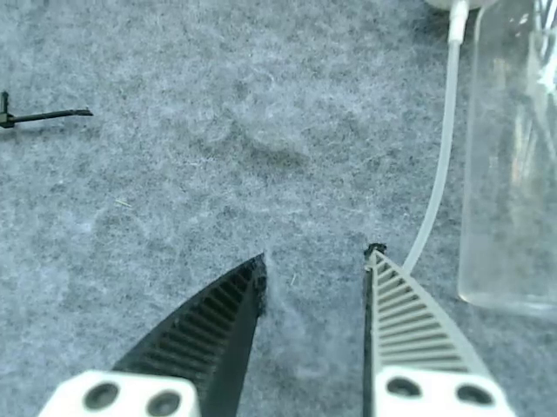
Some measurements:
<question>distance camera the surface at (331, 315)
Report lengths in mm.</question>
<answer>Roughly 129 millimetres</answer>
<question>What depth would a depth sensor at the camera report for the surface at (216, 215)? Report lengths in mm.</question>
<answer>Roughly 136 millimetres</answer>
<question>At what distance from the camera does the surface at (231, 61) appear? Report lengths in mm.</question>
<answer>Roughly 139 millimetres</answer>
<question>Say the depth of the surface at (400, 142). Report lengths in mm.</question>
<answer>Roughly 129 millimetres</answer>
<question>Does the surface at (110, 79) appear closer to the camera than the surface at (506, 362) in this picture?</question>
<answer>No</answer>
